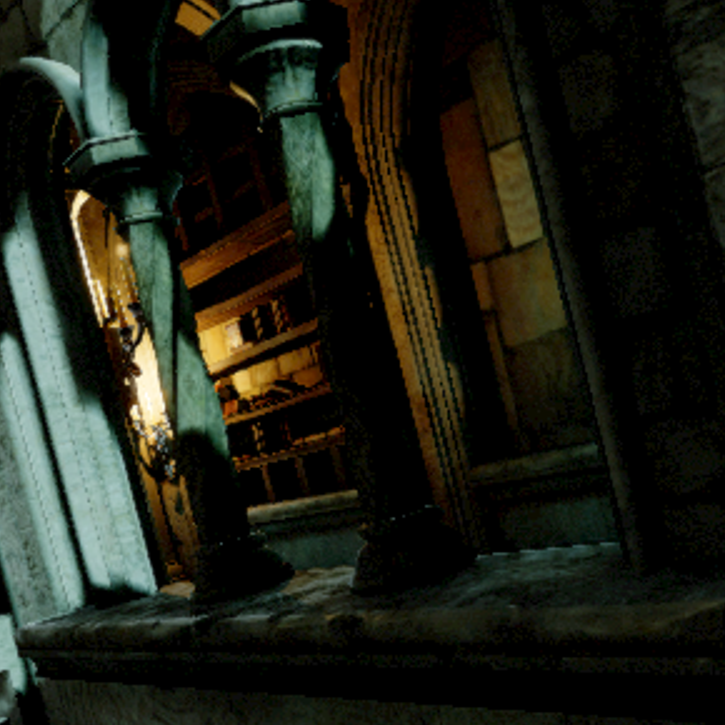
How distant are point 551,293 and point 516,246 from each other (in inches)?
19.3

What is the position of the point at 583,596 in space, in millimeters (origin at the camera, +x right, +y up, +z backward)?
(526, -558, -1804)

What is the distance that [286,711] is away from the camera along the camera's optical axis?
8.86ft

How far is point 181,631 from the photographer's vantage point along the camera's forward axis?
2842 mm

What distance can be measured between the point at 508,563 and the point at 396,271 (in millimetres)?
4310

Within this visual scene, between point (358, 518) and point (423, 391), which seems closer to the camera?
point (423, 391)

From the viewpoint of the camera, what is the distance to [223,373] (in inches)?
354

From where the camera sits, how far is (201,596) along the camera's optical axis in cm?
312

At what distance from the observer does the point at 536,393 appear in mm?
6390

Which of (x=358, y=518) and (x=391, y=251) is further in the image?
(x=358, y=518)

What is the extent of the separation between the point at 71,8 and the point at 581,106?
2429mm

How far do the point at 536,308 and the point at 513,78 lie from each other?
433 cm

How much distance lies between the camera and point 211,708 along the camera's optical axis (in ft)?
9.95

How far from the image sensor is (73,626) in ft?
11.5

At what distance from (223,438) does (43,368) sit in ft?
3.75

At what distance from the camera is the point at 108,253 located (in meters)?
9.38

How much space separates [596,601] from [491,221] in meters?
5.12

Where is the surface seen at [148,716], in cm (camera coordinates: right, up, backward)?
(-92, -154, -338)

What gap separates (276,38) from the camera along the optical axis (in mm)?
2600

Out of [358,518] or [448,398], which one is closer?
[448,398]

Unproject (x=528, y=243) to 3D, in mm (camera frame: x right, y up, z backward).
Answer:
(1323, 891, -6323)
